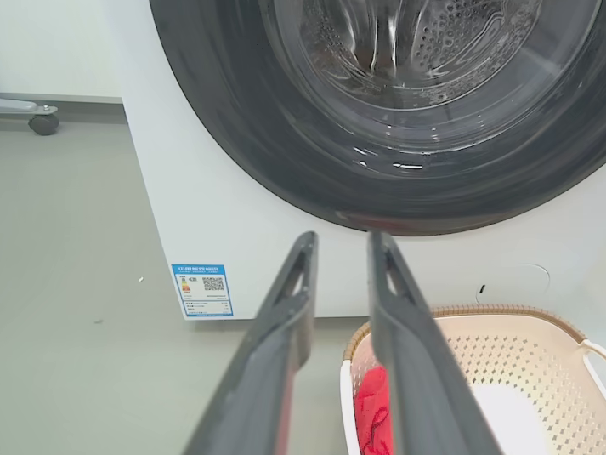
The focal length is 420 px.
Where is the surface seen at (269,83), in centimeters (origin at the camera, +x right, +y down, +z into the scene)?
(-3.1, -14.0, 40.6)

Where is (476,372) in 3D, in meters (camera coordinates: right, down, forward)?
(0.238, 0.200, 0.544)

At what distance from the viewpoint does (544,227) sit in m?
0.517

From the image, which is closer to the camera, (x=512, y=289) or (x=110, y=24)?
(x=110, y=24)

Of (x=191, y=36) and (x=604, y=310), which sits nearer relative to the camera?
(x=191, y=36)

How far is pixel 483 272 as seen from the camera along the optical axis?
1.881 ft

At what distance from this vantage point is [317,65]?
423 mm

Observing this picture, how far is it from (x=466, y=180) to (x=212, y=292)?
382mm

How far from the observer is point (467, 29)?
0.418 meters

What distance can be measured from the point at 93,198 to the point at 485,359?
2.707 feet

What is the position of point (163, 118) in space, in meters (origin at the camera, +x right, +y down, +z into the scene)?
(-0.142, -0.112, 0.436)

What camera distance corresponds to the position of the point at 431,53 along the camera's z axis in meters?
0.435

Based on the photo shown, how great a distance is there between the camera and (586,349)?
45.3cm

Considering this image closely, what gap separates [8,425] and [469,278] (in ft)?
2.111

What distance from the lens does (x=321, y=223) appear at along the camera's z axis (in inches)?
20.29

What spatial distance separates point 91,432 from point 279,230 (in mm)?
345

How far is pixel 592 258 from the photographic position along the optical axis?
0.560 m

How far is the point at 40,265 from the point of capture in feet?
2.490

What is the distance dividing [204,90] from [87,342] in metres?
0.448

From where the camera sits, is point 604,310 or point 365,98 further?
point 604,310

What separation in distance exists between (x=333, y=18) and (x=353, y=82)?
0.217 feet
